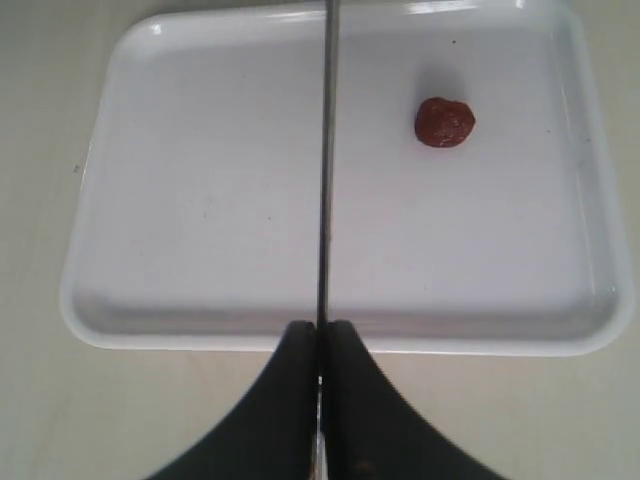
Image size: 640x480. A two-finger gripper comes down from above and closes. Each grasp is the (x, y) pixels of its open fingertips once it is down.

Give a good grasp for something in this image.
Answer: [[438, 92], [447, 168]]

